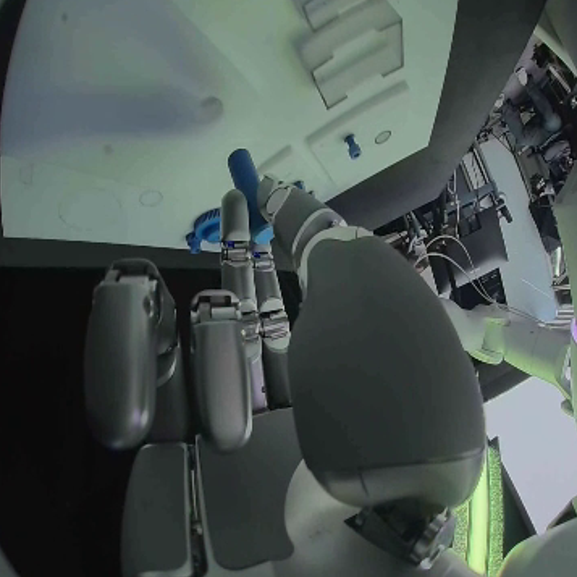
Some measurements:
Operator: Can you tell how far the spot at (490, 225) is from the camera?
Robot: 1053 millimeters
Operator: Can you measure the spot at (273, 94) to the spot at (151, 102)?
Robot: 87 millimeters
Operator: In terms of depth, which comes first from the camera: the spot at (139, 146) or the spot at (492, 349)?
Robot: The spot at (139, 146)
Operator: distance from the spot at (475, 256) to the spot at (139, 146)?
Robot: 1696 millimeters
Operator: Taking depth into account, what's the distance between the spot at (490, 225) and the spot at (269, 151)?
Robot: 1651 millimeters
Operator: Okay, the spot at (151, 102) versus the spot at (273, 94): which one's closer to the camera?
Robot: The spot at (151, 102)
